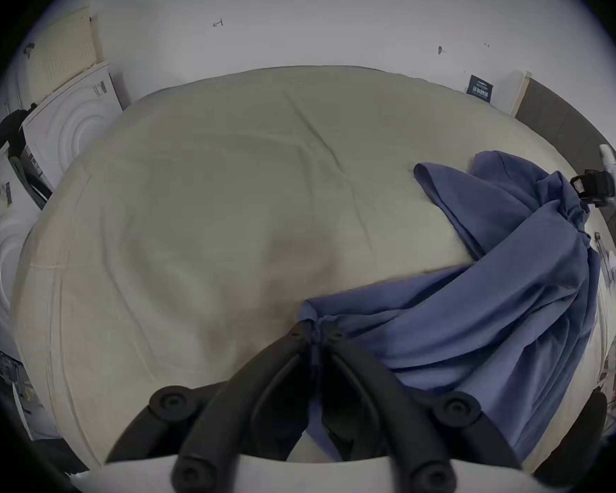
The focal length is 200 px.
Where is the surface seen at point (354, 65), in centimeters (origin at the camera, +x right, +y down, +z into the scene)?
(18.8, -76.8, 59.9)

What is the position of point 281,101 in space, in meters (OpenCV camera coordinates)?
(-0.047, -0.244, 0.278)

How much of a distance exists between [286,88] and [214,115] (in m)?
0.173

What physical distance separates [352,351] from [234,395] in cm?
5.2

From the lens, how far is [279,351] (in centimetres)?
8.0

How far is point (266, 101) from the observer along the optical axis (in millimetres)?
280

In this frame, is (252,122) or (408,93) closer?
(252,122)

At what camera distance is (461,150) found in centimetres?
21.1

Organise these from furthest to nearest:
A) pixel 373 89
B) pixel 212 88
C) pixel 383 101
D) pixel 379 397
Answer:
pixel 212 88 > pixel 373 89 > pixel 383 101 > pixel 379 397

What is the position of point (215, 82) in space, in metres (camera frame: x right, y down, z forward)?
(-0.323, -0.548, 0.475)

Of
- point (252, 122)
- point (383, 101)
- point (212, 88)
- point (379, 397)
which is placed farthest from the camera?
point (212, 88)

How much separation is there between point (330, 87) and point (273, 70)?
1.213ft

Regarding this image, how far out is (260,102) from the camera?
11.01 inches

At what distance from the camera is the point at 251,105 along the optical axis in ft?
0.895

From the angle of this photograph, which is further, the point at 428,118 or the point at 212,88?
the point at 212,88

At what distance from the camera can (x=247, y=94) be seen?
31.7cm

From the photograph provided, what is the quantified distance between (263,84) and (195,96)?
7.57 inches

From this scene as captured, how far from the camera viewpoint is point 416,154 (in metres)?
0.193

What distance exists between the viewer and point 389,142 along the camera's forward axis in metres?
0.204

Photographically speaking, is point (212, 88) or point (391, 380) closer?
point (391, 380)

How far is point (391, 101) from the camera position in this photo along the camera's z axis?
29.9cm

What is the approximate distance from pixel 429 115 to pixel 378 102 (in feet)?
0.330

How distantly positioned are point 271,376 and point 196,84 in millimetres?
910
